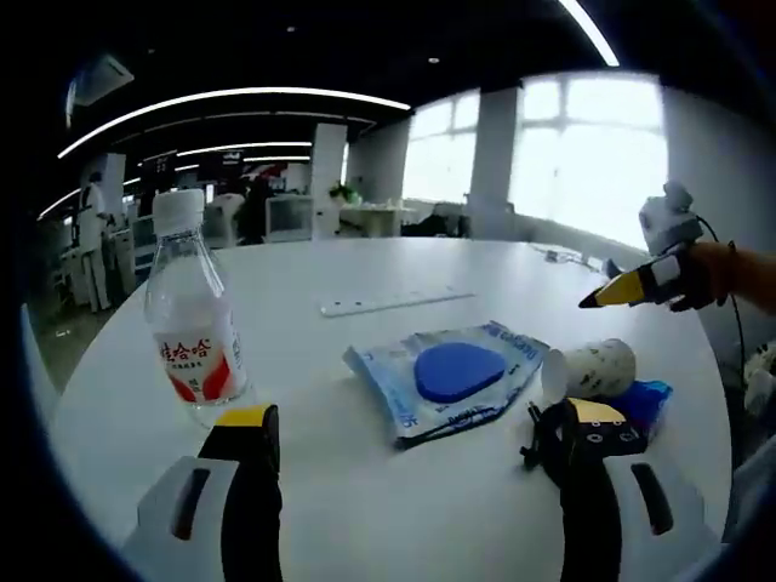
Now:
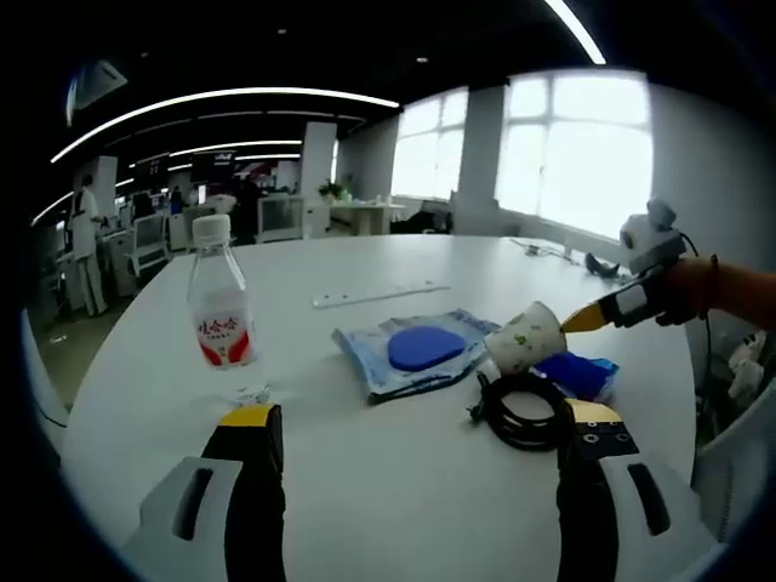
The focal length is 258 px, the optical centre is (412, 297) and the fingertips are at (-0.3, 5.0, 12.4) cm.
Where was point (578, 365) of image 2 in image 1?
[636, 391]
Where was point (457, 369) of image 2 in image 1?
[501, 398]
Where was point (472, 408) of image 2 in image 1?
[525, 449]
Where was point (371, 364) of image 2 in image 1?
[396, 393]
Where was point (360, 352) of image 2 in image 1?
[381, 378]
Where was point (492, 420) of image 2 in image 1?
[550, 464]
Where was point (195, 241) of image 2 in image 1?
[156, 227]
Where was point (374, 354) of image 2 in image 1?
[398, 380]
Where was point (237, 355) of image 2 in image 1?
[215, 390]
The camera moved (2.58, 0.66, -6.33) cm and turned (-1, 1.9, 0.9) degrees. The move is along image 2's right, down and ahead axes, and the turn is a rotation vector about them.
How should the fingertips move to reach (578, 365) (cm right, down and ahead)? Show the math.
Match in image 1: (636, 391)
Lens distortion: too large to triangulate
Depth by eye ≈ 26.5 cm
Right of the camera ≈ 20.7 cm
Down from the camera ≈ 8.5 cm
Offset = (right, down, depth) − fingertips = (20.7, 8.5, 26.5) − (-0.3, 5.0, 12.4) = (21.0, 3.5, 14.1) cm
Would closing now pinch that exact spot? no
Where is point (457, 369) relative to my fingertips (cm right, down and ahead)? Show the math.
Match in image 1: (501, 398)
Lens distortion: too large to triangulate
Depth by eye ≈ 29.2 cm
Right of the camera ≈ 5.3 cm
Down from the camera ≈ 8.5 cm
Offset = (right, down, depth) − fingertips = (5.3, 8.5, 29.2) − (-0.3, 5.0, 12.4) = (5.6, 3.5, 16.8) cm
Would closing now pinch that exact spot? no
